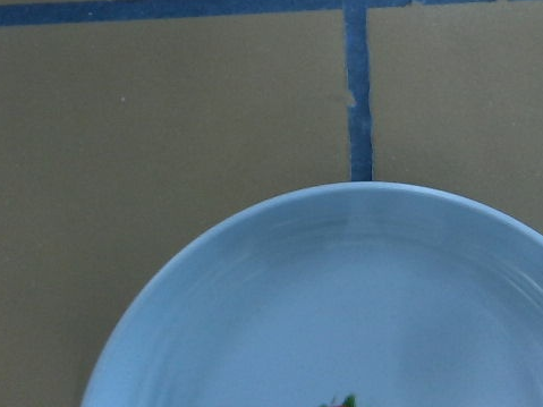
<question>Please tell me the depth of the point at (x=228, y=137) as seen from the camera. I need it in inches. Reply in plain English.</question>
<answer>The estimated depth of the point at (x=228, y=137) from the camera is 8.5 inches.</answer>
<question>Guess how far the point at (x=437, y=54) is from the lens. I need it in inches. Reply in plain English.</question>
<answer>From where the picture was taken, the point at (x=437, y=54) is about 8.2 inches away.</answer>
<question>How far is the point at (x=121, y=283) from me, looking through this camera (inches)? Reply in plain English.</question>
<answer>Along the camera's viewing axis, the point at (x=121, y=283) is 8.4 inches out.</answer>
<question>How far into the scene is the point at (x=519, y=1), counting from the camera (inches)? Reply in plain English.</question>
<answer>As far as I can tell, the point at (x=519, y=1) is 8.2 inches from the camera.</answer>
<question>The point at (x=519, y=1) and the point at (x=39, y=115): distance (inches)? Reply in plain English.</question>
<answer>The distance separating the point at (x=519, y=1) and the point at (x=39, y=115) is roughly 8.1 inches.</answer>
